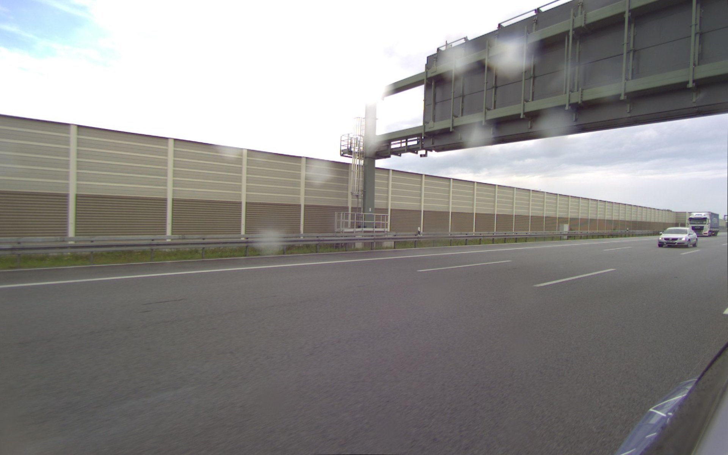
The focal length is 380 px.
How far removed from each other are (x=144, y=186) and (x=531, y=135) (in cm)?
1956

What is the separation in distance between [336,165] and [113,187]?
13.4 m

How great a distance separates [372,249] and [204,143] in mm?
10828

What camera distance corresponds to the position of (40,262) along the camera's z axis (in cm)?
1352

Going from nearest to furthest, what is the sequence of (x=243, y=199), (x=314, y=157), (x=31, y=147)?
(x=31, y=147) < (x=243, y=199) < (x=314, y=157)

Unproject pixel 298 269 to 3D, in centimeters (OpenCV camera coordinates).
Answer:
(-190, 139, 1176)

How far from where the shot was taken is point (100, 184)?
696 inches

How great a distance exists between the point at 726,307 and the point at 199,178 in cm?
2096

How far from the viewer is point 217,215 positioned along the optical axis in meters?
21.0

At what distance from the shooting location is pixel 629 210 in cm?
7123

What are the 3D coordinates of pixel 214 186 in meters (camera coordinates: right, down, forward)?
(-8.09, -1.96, 21.09)

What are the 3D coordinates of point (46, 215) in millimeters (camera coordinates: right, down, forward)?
(-13587, -341, 16346)

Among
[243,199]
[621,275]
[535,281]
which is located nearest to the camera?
[535,281]

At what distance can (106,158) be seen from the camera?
58.5 ft

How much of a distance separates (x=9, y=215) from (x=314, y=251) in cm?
1287

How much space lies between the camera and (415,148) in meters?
23.5

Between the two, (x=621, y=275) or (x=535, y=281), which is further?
(x=621, y=275)

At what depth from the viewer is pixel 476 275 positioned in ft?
35.3

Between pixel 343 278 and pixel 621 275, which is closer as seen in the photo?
pixel 343 278

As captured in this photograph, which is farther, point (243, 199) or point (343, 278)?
point (243, 199)

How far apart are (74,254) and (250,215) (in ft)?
28.3

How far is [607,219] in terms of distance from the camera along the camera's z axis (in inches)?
2470

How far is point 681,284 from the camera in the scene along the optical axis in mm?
9306
